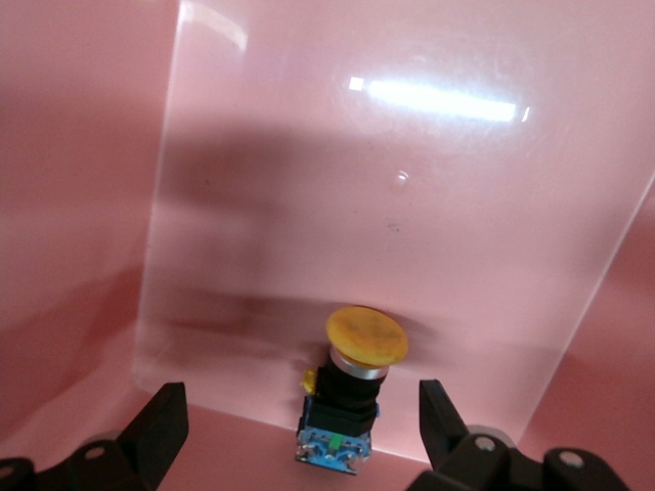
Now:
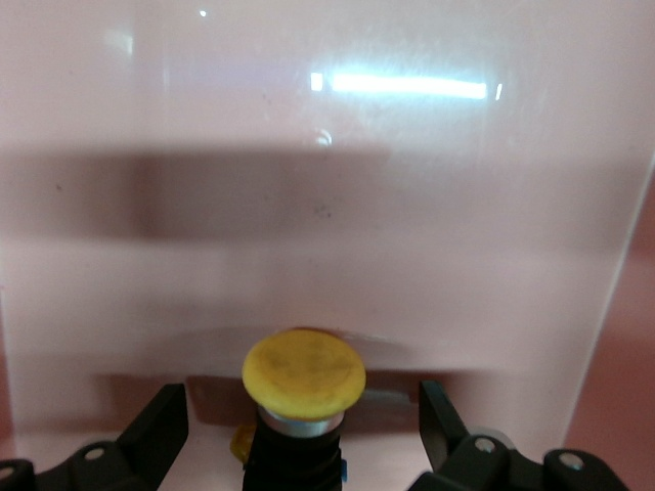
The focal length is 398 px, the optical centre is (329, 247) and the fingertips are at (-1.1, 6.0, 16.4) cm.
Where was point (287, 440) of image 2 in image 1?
[354, 379]
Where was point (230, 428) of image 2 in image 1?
[297, 371]
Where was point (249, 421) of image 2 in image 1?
[312, 368]
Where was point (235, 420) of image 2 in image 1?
[302, 365]
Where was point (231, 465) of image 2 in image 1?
[293, 400]
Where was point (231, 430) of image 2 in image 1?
[298, 372]
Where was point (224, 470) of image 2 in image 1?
[287, 402]
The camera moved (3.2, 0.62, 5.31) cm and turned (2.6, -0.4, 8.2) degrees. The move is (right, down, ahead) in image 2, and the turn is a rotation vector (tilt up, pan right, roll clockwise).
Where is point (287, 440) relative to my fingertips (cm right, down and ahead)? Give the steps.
Same point in image 1: (354, 379)
Lens distortion: small
With the camera's turn undone = (354, 379) rotated by (-2.6, 0.4, -8.2) degrees = (377, 394)
Disparity in x = 377 - 287 = 90 px
Pixels from centre = 377 - 329 = 48 px
Depth = (focal length × move right - pixels from centre × move ahead) / disparity = (398 × 3.2 - 48 × 5.31) / 90 = (1273.6 - 254.88) / 90 = 1018.72 / 90 = 11.3 cm
Right of the camera = (x - centre x) × depth / focal length = (287 - 329) × 11.3 / 398 = -1.2 cm
Down from the camera = (y - centre y) × depth / focal length = (440 - 247) × 11.3 / 398 = 5.5 cm
From the fingertips = (right, down, depth) - fingertips = (-1.2, 5.5, 11.3) - (-1.1, 6.0, 16.4) = (-0.1, -0.5, -5.1) cm
Is that point where the fingertips would close? maybe
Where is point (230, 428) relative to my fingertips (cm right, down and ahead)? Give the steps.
Same point in image 1: (297, 371)
Lens distortion: small
With the camera's turn undone = (297, 371) rotated by (-2.6, 0.4, -8.2) degrees = (319, 394)
Disparity in x = 319 - 230 = 89 px
Pixels from centre = 319 - 329 = -10 px
Depth = (focal length × move right - pixels from centre × move ahead) / disparity = (398 × 3.2 - (-10) × 5.31) / 89 = (1273.6 - (-53.1)) / 89 = 1326.7 / 89 = 14.9 cm
Right of the camera = (x - centre x) × depth / focal length = (230 - 329) × 14.9 / 398 = -3.7 cm
Down from the camera = (y - centre y) × depth / focal length = (428 - 247) × 14.9 / 398 = 6.8 cm
From the fingertips = (right, down, depth) - fingertips = (-3.7, 6.8, 14.9) - (-1.1, 6.0, 16.4) = (-2.6, 0.8, -1.5) cm
Is that point where the fingertips would close? maybe
